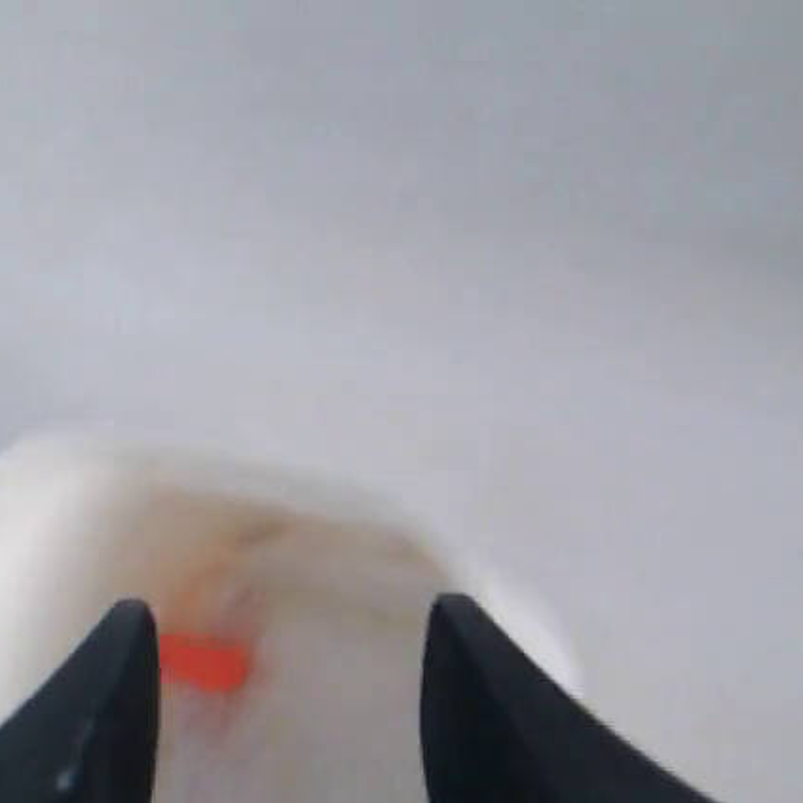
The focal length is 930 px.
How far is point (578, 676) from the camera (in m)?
0.314
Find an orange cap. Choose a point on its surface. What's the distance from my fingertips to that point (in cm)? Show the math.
Where the fingertips would meet: pixel (306, 675), depth ≈ 12.0 cm
Orange cap: pixel (205, 661), depth ≈ 35.3 cm
Ahead = object depth - fingertip depth = 35.3 - 12.0 = 23.3 cm
Right of the fingertips ≈ -3.5 cm
Down from the fingertips ≈ 6.0 cm
Total distance = sqrt(ahead^2 + right^2 + down^2) = sqrt(23.3^2 + (-3.5)^2 + 6.0^2) = 24.3 cm
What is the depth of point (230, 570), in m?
0.362
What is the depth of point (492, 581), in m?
0.331
